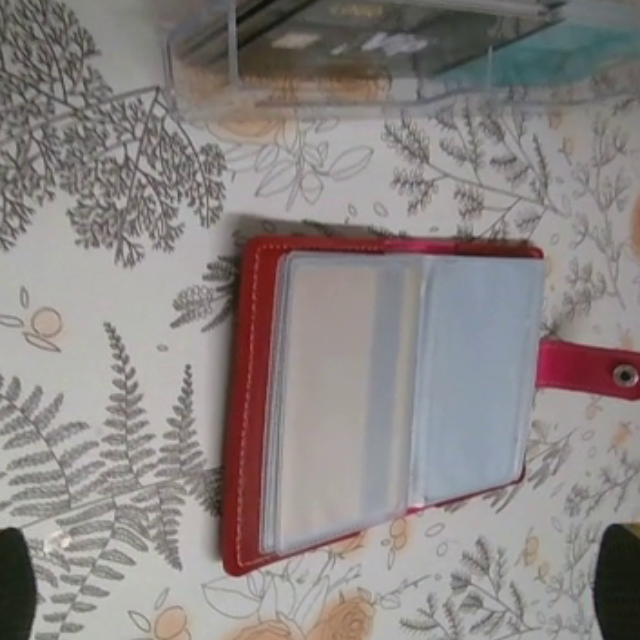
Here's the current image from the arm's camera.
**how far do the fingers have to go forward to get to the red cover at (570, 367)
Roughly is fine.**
191 mm.

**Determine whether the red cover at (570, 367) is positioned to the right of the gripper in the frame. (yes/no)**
Yes.

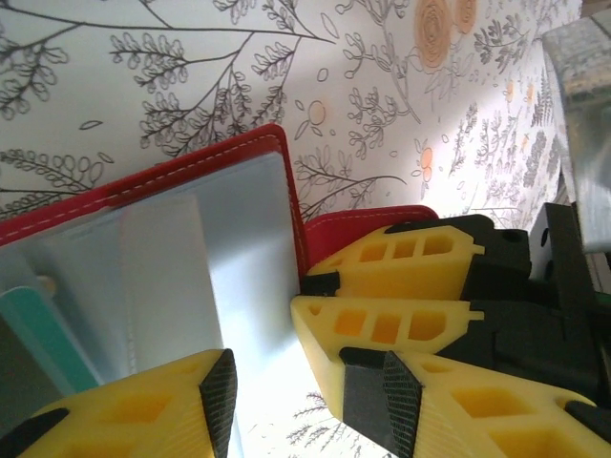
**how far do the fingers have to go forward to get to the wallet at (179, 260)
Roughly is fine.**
8 mm.

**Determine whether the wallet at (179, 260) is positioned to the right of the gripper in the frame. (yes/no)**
No.

